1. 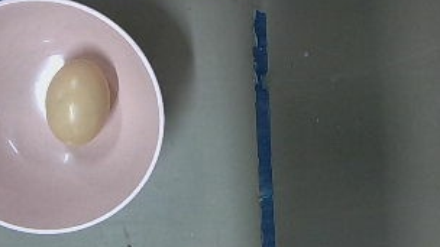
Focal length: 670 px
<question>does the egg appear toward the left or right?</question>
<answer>Left</answer>
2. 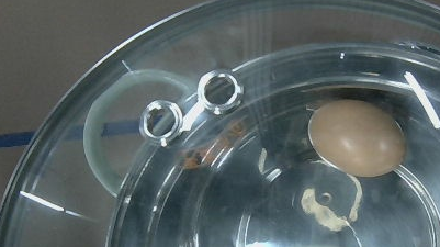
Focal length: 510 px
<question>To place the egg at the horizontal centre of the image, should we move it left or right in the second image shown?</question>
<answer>Left</answer>
